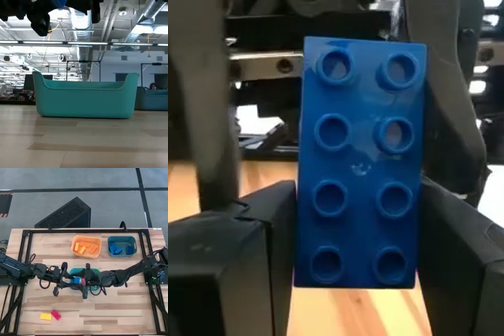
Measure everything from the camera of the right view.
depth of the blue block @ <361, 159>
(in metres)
Close to 0.093 metres.
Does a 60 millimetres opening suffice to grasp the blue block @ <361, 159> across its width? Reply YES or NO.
YES.
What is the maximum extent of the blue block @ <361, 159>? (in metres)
It's 0.062 metres long.
